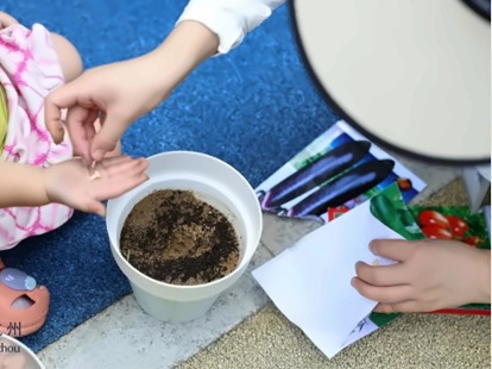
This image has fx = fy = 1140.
width of the white paper sheet at (326, 279) in scene (cm) = 11.4
width of the white plant pot at (208, 191) in scene (cm) = 17.2
Distance (the white paper sheet at (326, 279), the white plant pot at (208, 191)) (cm) = 15.4
